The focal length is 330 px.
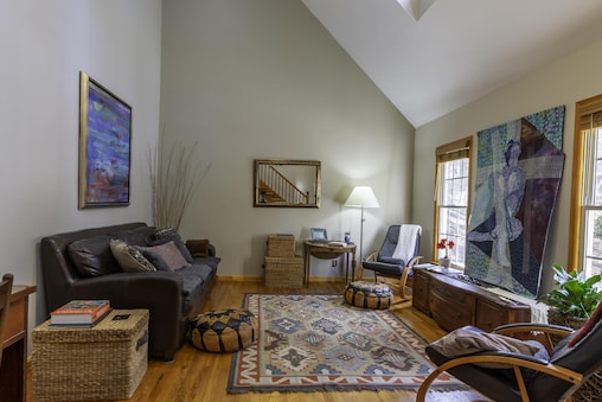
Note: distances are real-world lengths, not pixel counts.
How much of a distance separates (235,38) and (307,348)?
14.2 feet

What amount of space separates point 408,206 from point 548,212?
253 centimetres

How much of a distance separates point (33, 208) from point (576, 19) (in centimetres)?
400

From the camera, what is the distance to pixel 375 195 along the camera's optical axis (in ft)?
17.0

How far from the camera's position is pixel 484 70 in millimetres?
3378

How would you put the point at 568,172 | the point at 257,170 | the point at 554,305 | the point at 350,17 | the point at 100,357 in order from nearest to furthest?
the point at 100,357 → the point at 554,305 → the point at 568,172 → the point at 350,17 → the point at 257,170

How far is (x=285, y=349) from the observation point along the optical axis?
2.64 metres

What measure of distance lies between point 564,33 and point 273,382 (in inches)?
128

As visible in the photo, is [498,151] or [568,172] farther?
[498,151]

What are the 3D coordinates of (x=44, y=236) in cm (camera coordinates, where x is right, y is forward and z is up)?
(-186, 226, -26)

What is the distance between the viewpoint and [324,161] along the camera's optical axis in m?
5.06

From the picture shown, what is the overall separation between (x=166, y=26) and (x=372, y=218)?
4218 mm

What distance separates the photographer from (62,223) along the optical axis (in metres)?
2.47

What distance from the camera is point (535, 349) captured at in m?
1.81

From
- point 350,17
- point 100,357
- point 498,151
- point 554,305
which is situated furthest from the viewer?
point 350,17

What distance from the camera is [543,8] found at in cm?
250

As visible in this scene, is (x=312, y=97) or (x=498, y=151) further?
(x=312, y=97)

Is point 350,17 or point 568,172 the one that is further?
point 350,17

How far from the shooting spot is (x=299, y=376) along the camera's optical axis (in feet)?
7.41

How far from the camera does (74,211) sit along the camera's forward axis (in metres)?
2.63

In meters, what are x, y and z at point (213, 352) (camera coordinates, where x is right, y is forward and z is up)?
(-0.68, 2.53, -1.17)

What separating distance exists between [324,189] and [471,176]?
77.9 inches

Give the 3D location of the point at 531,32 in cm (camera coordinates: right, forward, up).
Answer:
(181, 271, 133)
